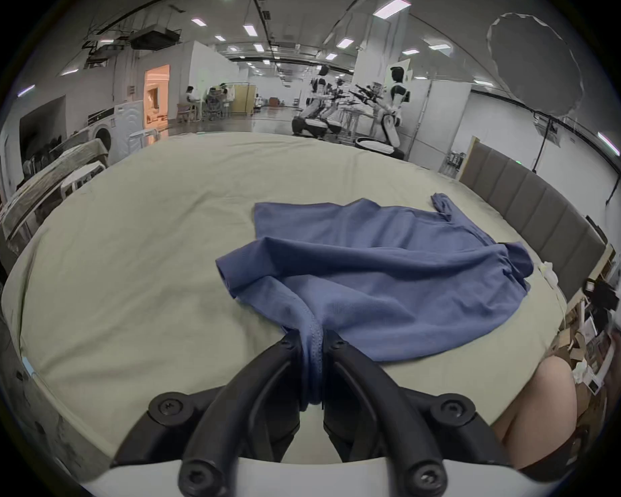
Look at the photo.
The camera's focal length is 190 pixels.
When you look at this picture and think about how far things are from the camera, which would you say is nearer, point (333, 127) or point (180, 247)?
point (180, 247)
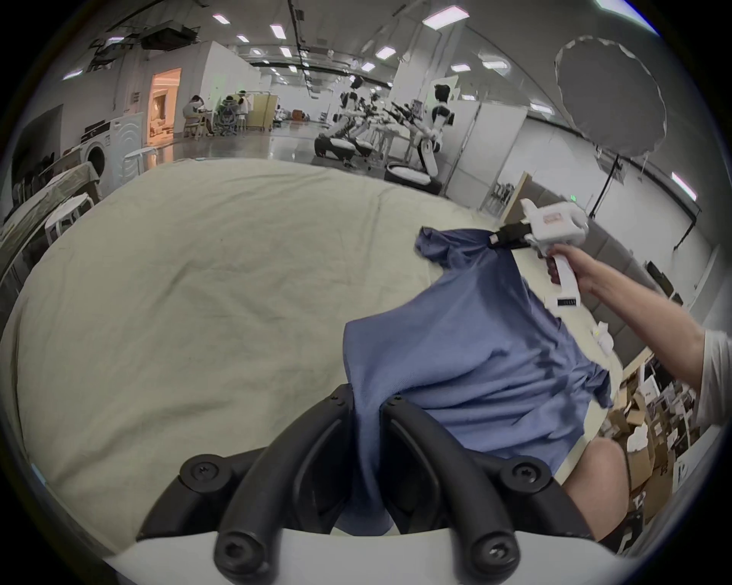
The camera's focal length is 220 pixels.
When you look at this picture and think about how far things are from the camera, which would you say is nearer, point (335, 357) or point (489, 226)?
point (335, 357)
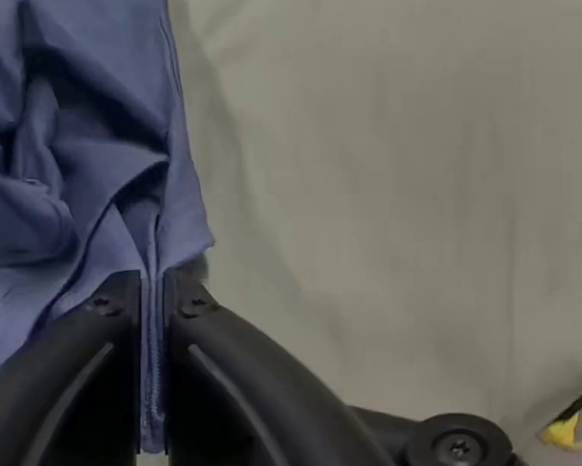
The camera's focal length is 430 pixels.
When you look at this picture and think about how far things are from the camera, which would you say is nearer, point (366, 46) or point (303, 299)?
point (303, 299)
